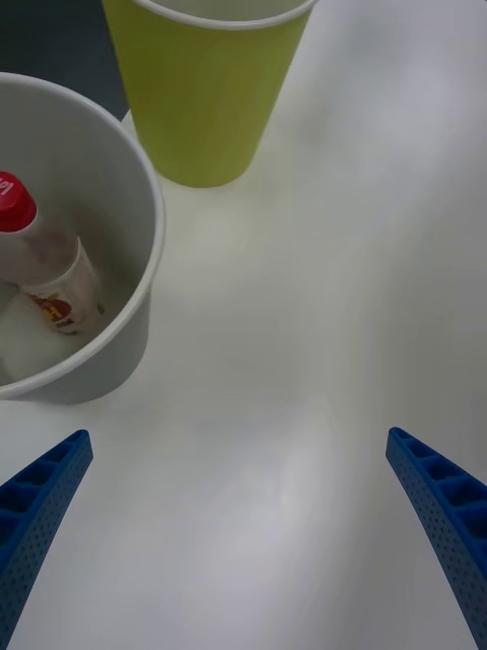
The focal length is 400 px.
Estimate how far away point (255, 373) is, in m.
0.451
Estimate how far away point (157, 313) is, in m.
0.455
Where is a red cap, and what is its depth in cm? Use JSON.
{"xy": [17, 208], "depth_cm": 24.6}
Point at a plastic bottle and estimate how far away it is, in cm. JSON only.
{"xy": [51, 265], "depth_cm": 29.2}
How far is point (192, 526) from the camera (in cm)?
39.4
